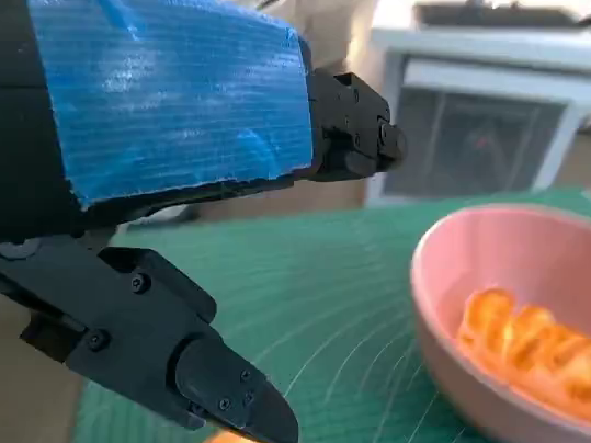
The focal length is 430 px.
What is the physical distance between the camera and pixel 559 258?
0.333m

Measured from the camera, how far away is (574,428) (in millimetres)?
183

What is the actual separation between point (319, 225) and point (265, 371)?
0.189m

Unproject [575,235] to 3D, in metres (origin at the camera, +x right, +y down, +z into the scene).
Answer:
(0.220, 0.011, 0.326)

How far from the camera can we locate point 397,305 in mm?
377

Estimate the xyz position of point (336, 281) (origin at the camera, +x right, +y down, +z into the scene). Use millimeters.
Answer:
(38, 56, 400)

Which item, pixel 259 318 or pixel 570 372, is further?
pixel 259 318

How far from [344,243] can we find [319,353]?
0.140 m

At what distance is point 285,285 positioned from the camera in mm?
395

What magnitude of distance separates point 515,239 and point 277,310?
0.678 ft

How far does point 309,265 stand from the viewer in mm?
416

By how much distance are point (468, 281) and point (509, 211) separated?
6.5 cm

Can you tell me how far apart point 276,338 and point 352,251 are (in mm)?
132

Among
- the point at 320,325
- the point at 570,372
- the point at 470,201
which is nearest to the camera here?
the point at 570,372

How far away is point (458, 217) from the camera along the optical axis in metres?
0.326

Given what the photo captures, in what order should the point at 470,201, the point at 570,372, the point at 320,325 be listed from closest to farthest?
the point at 570,372, the point at 320,325, the point at 470,201

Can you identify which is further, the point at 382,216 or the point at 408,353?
the point at 382,216

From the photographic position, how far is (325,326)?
14.07 inches

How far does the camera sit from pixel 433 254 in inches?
12.38

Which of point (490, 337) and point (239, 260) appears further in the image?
point (239, 260)

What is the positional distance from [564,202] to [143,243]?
489 mm

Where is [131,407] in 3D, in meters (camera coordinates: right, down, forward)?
(-0.114, 0.129, 0.297)

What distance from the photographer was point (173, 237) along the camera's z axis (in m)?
0.447
